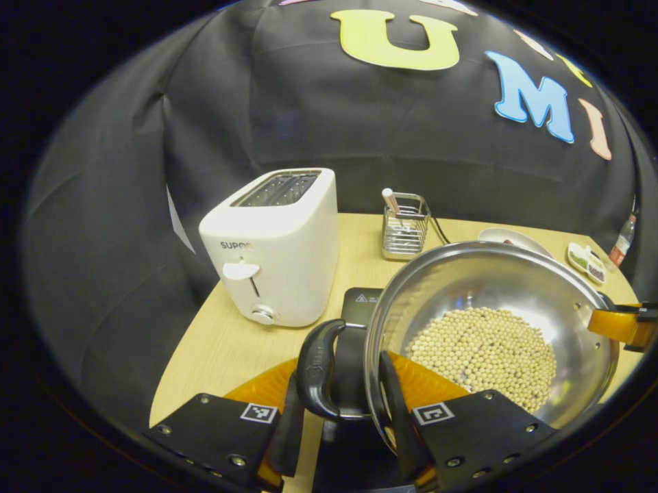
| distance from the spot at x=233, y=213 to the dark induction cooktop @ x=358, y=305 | 18 cm |
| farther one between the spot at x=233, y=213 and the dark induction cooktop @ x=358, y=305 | the dark induction cooktop @ x=358, y=305 |
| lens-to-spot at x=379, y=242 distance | 45 cm |
